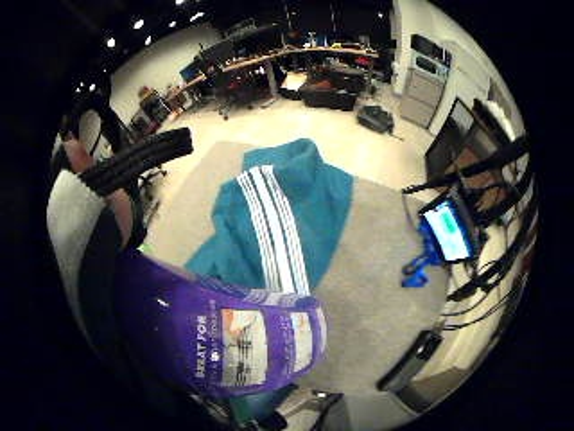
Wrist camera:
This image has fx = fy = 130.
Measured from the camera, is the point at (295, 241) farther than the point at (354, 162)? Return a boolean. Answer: False
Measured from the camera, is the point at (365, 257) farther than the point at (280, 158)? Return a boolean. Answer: False
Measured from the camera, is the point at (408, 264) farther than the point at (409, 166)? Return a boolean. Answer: False
